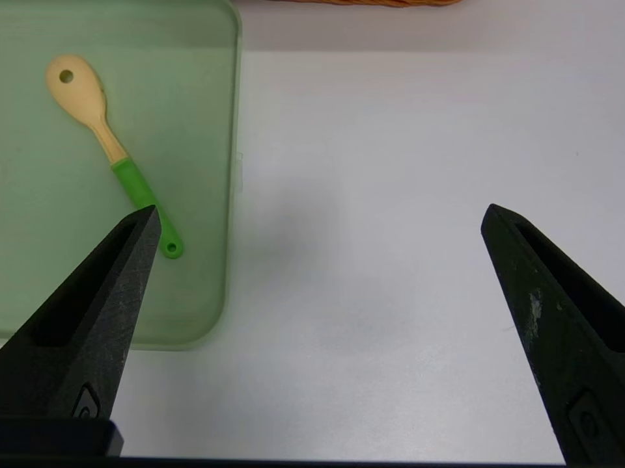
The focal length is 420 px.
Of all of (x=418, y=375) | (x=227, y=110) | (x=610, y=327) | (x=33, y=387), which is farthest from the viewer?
(x=227, y=110)

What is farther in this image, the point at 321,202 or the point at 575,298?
the point at 321,202

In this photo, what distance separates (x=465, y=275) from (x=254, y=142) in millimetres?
179

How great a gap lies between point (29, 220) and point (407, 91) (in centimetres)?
29.6

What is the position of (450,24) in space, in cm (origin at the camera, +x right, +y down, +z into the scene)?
(10.8, -16.5, 34.0)

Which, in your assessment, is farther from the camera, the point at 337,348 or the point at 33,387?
the point at 337,348

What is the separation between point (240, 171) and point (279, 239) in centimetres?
5.9

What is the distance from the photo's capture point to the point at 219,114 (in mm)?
314

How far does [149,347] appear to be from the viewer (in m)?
0.280

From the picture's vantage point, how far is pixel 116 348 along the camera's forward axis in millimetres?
82

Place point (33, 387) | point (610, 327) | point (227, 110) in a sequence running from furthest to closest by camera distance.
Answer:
point (227, 110), point (610, 327), point (33, 387)

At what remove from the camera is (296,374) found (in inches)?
11.15

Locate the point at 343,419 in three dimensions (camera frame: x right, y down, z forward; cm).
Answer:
(2.0, 12.3, 27.9)

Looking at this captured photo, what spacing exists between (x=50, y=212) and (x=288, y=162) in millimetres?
178

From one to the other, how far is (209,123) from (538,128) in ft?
0.805

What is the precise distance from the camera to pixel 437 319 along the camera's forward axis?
0.967 feet

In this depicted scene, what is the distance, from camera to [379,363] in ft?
0.943

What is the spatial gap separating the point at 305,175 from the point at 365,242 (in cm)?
6.5

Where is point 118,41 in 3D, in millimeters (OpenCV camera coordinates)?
(-152, -151, 321)

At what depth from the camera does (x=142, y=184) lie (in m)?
0.291

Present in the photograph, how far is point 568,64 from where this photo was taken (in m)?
0.337

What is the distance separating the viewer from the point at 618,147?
32.6cm

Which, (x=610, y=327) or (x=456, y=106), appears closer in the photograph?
(x=610, y=327)
